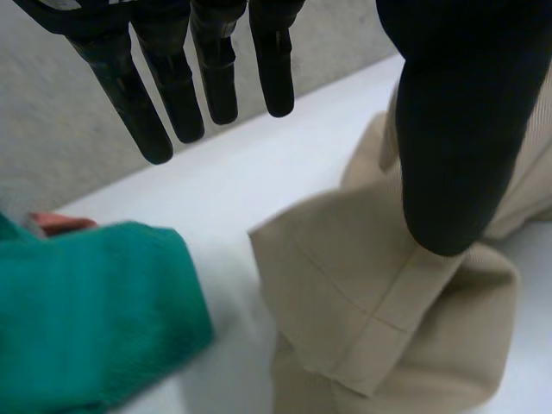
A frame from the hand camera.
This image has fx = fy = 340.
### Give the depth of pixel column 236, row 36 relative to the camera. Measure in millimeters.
663

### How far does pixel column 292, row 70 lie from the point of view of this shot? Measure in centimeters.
73.7

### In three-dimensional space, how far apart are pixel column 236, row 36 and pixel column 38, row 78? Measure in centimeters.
35.5

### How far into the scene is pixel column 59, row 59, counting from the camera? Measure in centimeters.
55.2

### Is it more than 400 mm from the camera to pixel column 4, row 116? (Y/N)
Y.

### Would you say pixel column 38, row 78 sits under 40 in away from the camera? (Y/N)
Y.

